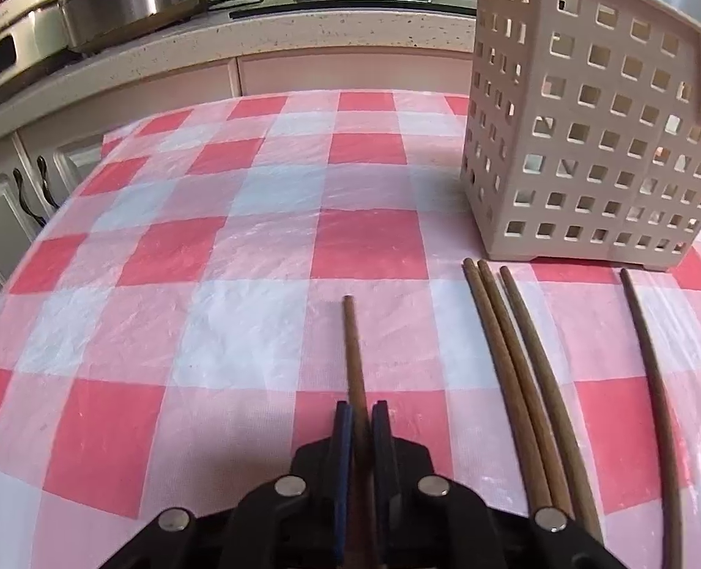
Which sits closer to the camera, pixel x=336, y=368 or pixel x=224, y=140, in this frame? pixel x=336, y=368
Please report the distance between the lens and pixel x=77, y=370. roughly 14.5cm
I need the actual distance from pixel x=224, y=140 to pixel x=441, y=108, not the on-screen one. roughly 21.2cm
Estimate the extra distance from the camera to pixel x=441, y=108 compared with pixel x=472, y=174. roughly 14.2cm
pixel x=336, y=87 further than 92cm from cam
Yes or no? no
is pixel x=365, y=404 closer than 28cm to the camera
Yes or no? yes
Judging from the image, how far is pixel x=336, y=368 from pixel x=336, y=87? roughly 35.6cm
